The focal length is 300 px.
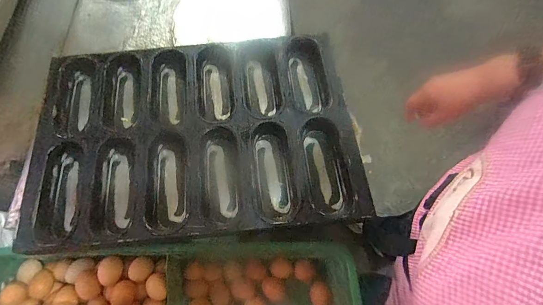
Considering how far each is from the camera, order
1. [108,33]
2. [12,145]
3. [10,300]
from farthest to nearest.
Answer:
[108,33], [12,145], [10,300]

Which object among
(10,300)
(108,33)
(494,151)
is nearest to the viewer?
(494,151)

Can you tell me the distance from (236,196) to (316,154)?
0.17m

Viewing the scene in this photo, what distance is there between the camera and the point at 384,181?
4.348ft

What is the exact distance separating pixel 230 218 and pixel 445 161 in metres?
1.13

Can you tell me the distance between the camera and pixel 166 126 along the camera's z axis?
1.915ft

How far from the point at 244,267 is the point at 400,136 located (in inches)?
37.30

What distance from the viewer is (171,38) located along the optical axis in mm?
712

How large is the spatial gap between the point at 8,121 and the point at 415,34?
2.04 m

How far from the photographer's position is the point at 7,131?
0.63 m

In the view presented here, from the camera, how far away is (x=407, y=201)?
1.31 metres

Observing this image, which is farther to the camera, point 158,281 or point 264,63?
point 264,63

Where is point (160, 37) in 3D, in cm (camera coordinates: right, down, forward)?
(-27.5, -28.4, 71.1)

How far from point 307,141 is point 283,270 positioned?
278 millimetres

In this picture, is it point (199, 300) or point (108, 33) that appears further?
point (108, 33)

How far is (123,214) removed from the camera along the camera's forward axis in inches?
20.99

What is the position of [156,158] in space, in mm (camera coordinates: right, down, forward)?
(-223, 12, 561)

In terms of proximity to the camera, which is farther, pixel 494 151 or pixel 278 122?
pixel 278 122

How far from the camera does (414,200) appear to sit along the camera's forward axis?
51.44 inches

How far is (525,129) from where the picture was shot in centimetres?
27.3

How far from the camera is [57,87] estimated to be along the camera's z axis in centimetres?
56.6

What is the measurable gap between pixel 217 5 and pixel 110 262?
87.0 cm

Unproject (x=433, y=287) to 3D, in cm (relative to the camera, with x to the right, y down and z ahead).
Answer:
(13.5, 11.3, 26.9)
